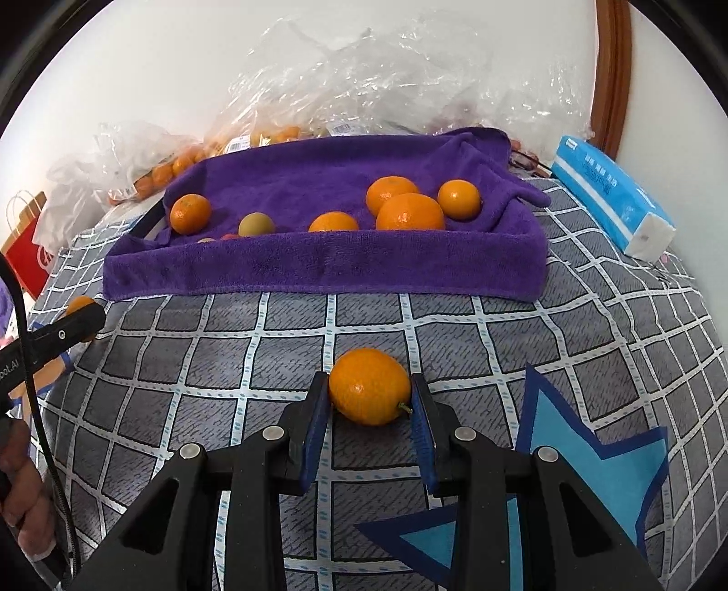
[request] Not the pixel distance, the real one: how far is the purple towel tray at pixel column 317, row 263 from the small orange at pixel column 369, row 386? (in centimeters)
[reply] 8.0 cm
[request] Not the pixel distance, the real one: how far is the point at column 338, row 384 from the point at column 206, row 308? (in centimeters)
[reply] 11.3 cm
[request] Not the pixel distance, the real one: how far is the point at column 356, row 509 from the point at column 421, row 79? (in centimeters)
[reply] 37.6 cm
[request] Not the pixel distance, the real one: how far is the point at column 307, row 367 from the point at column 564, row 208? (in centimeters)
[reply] 27.2 cm
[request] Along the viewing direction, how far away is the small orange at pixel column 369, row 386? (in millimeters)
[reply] 101 mm
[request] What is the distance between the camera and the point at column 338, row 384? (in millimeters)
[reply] 105 mm
